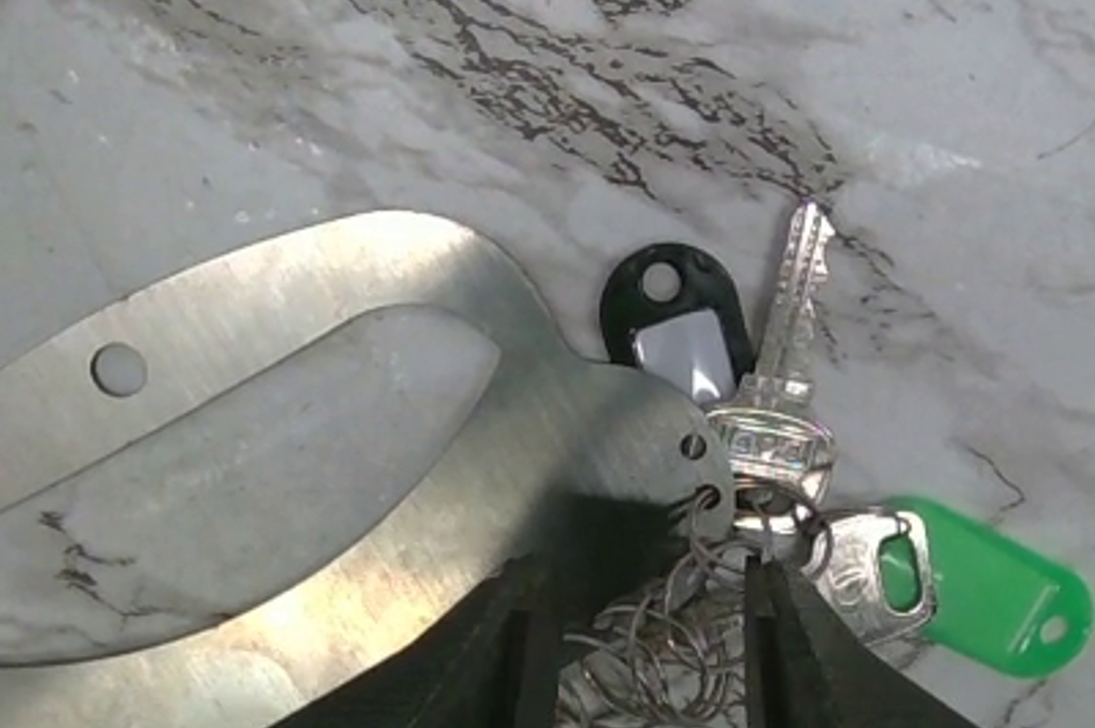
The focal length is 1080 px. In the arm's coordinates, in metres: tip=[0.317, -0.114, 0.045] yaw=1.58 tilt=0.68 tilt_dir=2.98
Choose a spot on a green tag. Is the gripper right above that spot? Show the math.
Green tag: pixel (1008, 608)
Where the gripper would land: (633, 527)
Offset right in the picture ≈ 0.066 m
Offset up in the picture ≈ -0.018 m
Picture right, in the arm's axes = (cos(yaw), sin(yaw)) = (cos(1.58), sin(1.58)) = (-0.009, 1.000)
Picture up, in the arm's axes = (-sin(yaw), cos(yaw)) = (-1.000, -0.009)
Move = offset right × picture right + offset up × picture up = 0.066 × (-0.009, 1.000) + (-0.018) × (-1.000, -0.009) = (0.017, 0.066) m
Goal = tip + move = (0.317, -0.114) + (0.017, 0.066) = (0.334, -0.048) m
Distance to move = √(0.017² + 0.066²) = 0.068 m
Lined up (within 0.02 m)? 0.068 ≥ 0.02, so no
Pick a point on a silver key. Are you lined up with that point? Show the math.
Silver key: pixel (778, 444)
Where the gripper would land: (633, 527)
Offset right in the picture ≈ 0.024 m
Offset up in the picture ≈ 0.013 m
Picture right, in the arm's axes = (cos(yaw), sin(yaw)) = (cos(1.58), sin(1.58)) = (-0.009, 1.000)
Picture up, in the arm's axes = (-sin(yaw), cos(yaw)) = (-1.000, -0.009)
Move = offset right × picture right + offset up × picture up = 0.024 × (-0.009, 1.000) + 0.013 × (-1.000, -0.009) = (-0.013, 0.024) m
Goal = tip + move = (0.317, -0.114) + (-0.013, 0.024) = (0.304, -0.090) m
Distance to move = √((-0.013)² + 0.024²) = 0.027 m
Lined up (within 0.02 m)? 0.027 ≥ 0.02, so no
